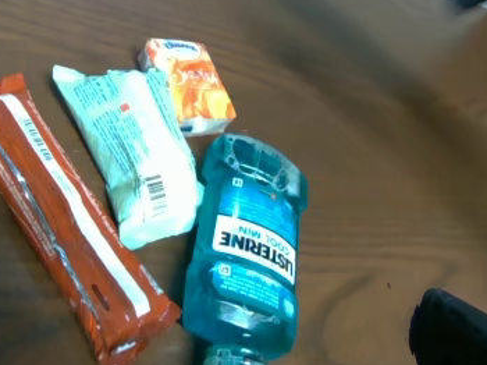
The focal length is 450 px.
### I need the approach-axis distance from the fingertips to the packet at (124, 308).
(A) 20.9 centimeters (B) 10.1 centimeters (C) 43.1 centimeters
(B)

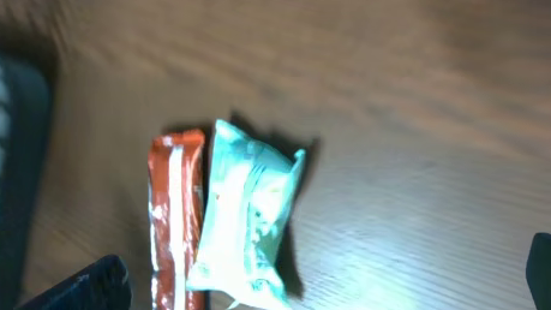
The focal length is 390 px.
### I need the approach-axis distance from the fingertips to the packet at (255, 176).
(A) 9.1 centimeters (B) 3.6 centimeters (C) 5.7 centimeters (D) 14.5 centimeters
(D)

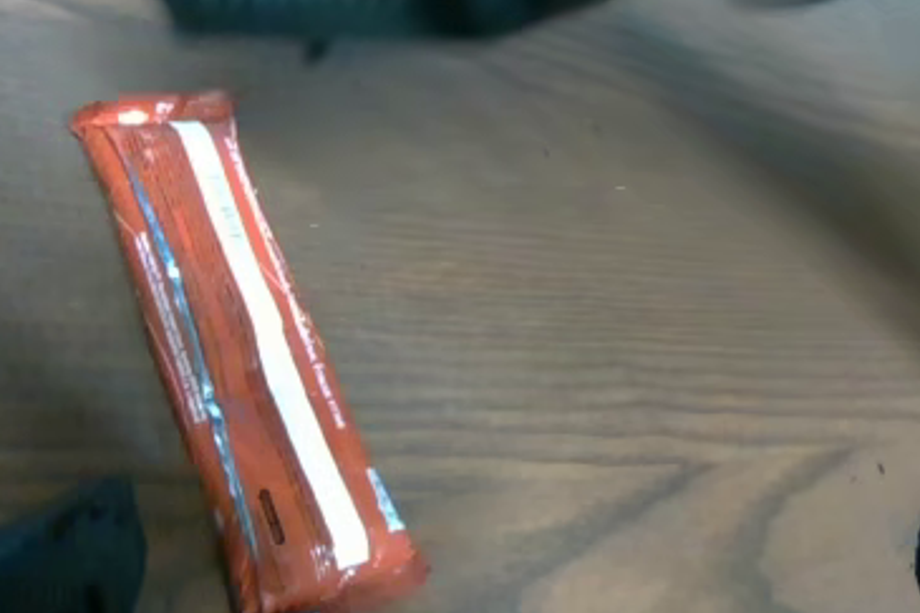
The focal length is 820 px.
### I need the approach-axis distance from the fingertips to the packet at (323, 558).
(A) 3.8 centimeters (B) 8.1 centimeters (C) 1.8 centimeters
(B)

